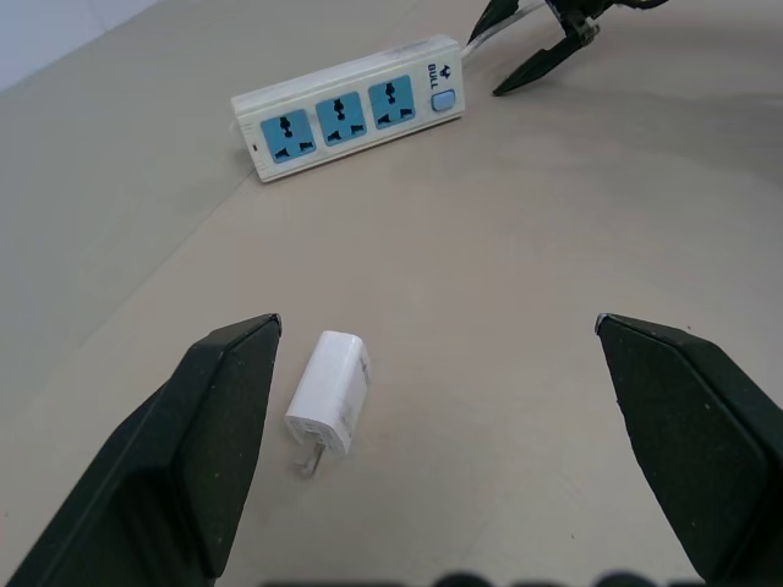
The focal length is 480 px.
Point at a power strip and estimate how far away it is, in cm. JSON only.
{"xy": [313, 119], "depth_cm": 33.9}
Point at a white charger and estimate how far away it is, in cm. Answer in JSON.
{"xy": [322, 416], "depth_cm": 20.0}
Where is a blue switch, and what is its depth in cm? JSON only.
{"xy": [444, 100], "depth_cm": 36.4}
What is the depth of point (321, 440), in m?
0.215
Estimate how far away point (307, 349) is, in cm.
26.0
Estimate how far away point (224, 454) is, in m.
0.071
